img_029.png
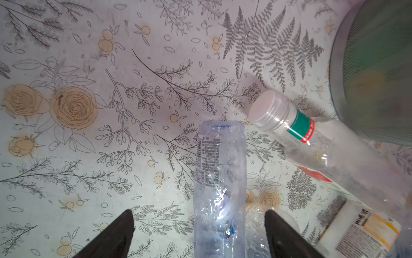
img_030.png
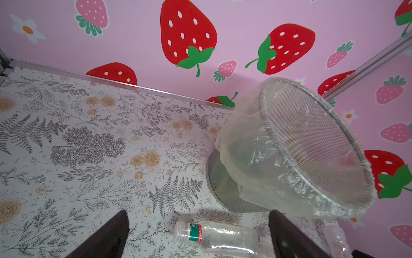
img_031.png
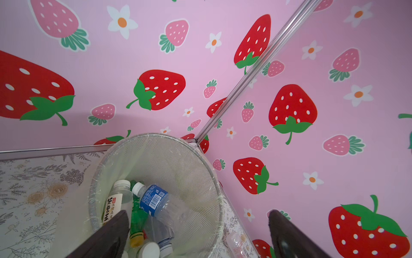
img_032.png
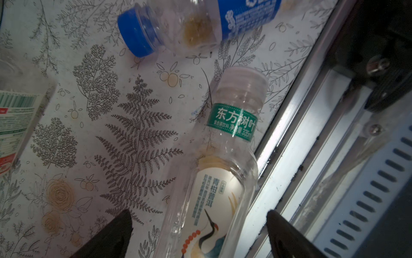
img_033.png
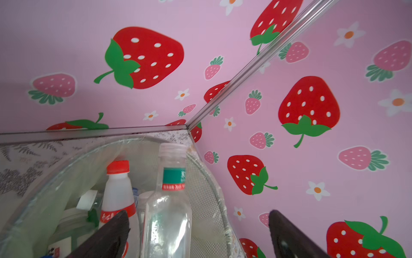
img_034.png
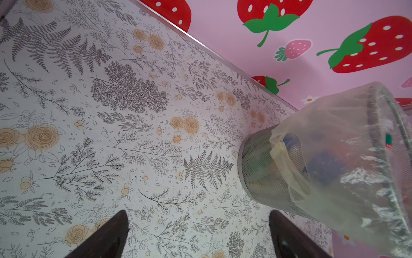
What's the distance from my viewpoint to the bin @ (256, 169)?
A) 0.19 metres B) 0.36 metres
B
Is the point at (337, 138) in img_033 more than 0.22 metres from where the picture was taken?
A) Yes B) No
A
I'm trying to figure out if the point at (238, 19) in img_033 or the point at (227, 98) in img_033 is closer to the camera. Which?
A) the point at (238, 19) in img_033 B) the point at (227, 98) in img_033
A
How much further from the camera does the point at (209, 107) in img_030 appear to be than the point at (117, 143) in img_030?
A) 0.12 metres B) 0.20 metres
B
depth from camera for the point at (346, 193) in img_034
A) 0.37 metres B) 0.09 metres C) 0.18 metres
C
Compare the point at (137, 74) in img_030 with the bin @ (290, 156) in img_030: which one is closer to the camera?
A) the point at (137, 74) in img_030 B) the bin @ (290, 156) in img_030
B
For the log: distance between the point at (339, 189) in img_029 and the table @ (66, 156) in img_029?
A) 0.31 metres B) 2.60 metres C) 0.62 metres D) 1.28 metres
A
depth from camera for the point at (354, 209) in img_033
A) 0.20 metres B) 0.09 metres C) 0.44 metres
C
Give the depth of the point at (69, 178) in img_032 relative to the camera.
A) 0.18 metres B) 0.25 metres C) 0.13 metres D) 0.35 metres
A
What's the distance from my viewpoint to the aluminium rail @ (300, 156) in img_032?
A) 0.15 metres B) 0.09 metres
A
